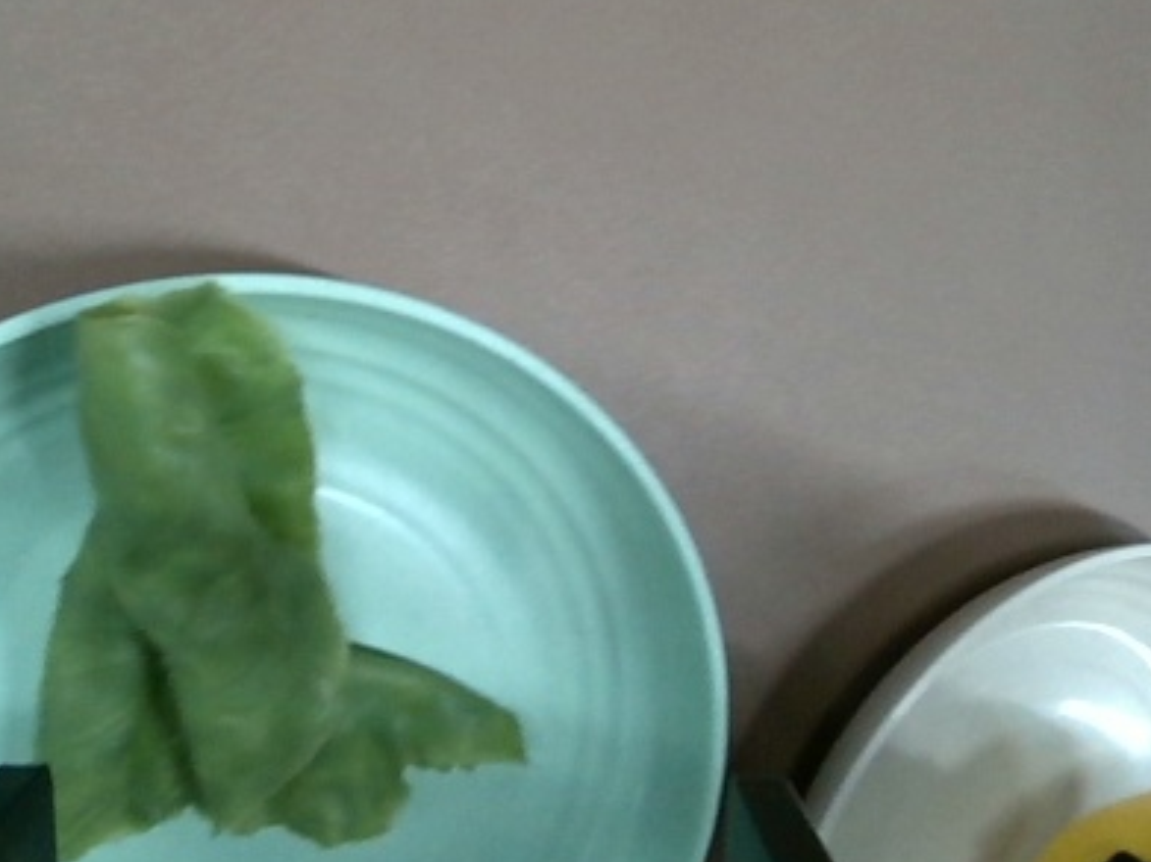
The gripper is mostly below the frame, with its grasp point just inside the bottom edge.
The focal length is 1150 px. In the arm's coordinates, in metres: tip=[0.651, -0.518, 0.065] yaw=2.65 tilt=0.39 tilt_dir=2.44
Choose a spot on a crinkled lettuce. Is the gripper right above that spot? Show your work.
Crinkled lettuce: pixel (210, 686)
Going straight down, the gripper lands at: (318, 711)
Offset right in the picture ≈ -0.020 m
Offset up in the picture ≈ 0.010 m
Picture right, in the arm's axes = (cos(yaw), sin(yaw)) = (cos(2.65), sin(2.65)) = (-0.882, 0.472)
Picture up, in the arm's axes = (-sin(yaw), cos(yaw)) = (-0.472, -0.882)
Move = offset right × picture right + offset up × picture up = -0.020 × (-0.882, 0.472) + 0.010 × (-0.472, -0.882) = (0.013, -0.018) m
Target = tip + move = (0.651, -0.518) + (0.013, -0.018) = (0.664, -0.536) m
Distance to move = √(0.013² + (-0.018)²) = 0.022 m
Lined up (within 0.02 m)? 0.022 ≥ 0.02, so no
